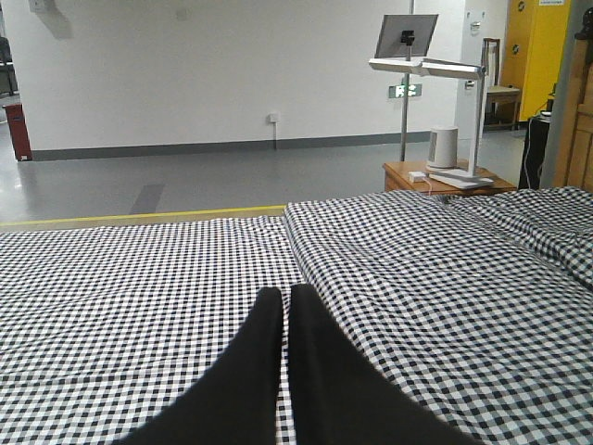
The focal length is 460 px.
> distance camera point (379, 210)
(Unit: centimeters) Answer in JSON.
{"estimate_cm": 131.5}
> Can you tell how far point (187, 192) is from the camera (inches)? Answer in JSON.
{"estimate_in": 140.2}
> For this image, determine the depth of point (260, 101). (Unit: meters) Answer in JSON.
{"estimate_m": 4.740}
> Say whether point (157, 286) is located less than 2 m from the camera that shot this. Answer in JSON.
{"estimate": true}
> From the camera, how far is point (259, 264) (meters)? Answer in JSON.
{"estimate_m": 1.187}
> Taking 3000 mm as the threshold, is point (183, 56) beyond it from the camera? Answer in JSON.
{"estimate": true}
